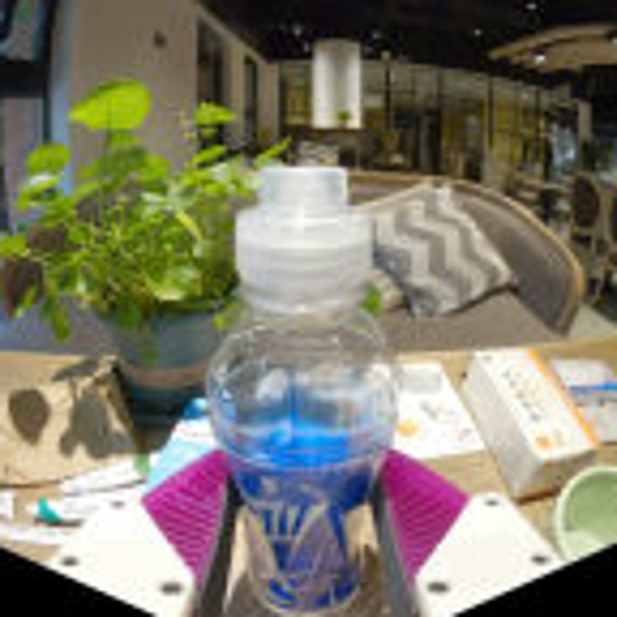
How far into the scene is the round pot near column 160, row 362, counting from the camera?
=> 11.9 in
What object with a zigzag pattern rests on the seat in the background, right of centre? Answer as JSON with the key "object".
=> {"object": "cushion"}
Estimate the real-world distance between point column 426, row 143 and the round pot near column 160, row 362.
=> 243.1 in
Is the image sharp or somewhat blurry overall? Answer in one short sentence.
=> The image is somewhat blurry and low in resolution.
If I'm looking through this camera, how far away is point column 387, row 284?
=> 43.1 in
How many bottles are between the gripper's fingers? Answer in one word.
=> One
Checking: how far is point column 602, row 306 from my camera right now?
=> 89.6 in
